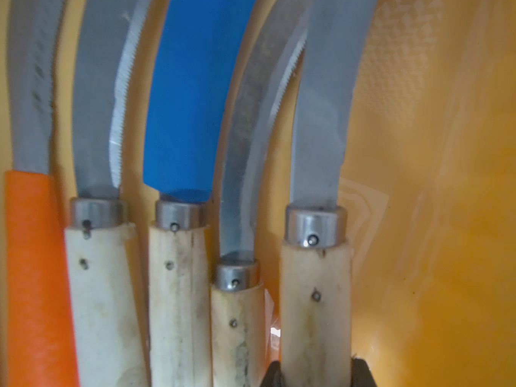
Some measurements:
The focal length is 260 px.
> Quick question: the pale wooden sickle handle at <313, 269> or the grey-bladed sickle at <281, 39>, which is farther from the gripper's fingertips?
grey-bladed sickle
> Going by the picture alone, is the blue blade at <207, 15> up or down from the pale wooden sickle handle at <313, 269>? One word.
up
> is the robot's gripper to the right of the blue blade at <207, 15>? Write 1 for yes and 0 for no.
1
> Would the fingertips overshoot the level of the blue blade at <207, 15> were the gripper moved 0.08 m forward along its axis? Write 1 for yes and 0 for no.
1
